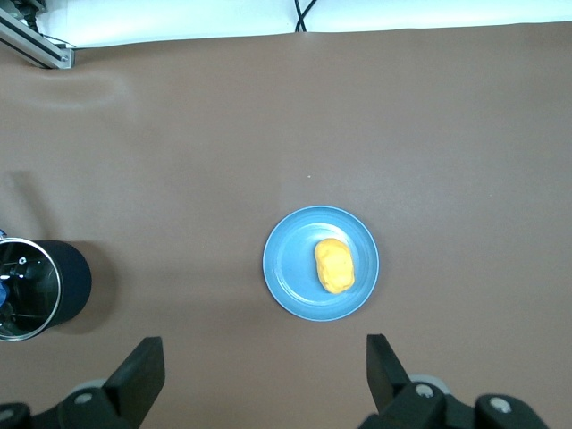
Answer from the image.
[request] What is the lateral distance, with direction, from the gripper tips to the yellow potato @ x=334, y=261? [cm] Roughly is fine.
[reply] 9 centimeters right
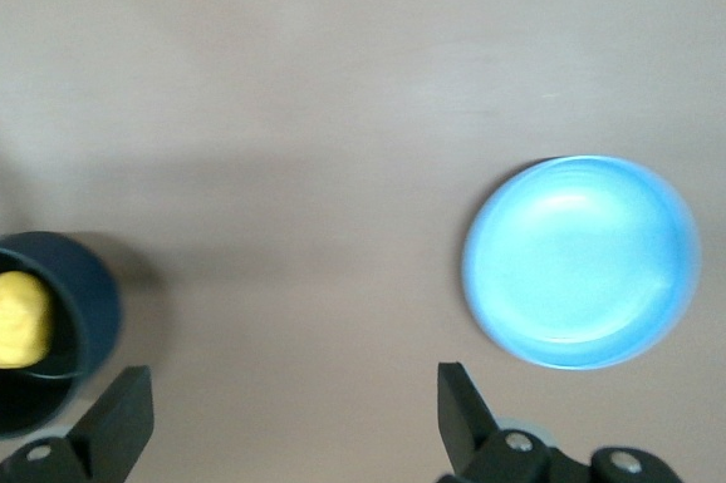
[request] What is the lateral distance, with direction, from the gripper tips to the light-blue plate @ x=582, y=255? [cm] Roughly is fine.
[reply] 25 centimeters right
